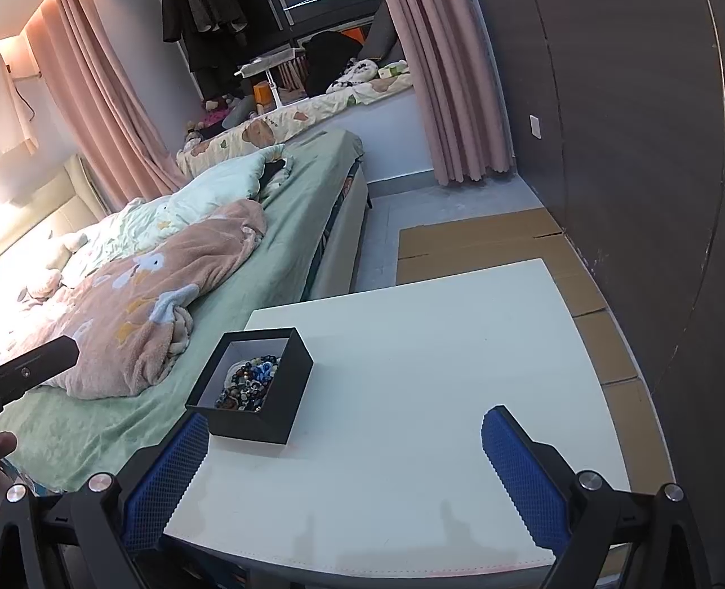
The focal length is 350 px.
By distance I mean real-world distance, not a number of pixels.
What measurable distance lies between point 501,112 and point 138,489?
6.161 feet

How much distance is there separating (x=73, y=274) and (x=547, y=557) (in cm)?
168.2

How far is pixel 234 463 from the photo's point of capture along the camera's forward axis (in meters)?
0.320

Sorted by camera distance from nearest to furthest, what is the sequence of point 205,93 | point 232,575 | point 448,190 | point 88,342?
point 232,575
point 88,342
point 448,190
point 205,93

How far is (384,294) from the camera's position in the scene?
47.8 centimetres

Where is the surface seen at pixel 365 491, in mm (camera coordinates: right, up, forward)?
(4, -170, 265)

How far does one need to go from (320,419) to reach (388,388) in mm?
78

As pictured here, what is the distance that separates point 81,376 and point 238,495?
1.377ft

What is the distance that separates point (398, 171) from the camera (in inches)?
73.34

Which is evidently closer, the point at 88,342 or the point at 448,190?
the point at 88,342

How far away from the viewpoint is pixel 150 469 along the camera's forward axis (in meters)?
0.069

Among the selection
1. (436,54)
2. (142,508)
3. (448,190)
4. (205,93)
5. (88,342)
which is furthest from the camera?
(205,93)

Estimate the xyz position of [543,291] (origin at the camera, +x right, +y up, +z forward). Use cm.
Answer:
(22.2, 0.6, 38.3)

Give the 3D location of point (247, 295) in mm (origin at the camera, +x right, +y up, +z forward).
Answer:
(-210, -2, 608)

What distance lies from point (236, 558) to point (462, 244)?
1.294m

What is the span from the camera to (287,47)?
218.7 centimetres

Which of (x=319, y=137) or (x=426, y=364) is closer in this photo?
(x=426, y=364)

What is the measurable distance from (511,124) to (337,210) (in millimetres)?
1088

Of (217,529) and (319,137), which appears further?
(319,137)

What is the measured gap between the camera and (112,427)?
401 mm

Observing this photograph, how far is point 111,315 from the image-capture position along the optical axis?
0.533 m

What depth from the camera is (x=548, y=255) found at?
3.672 feet

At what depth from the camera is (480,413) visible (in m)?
0.294
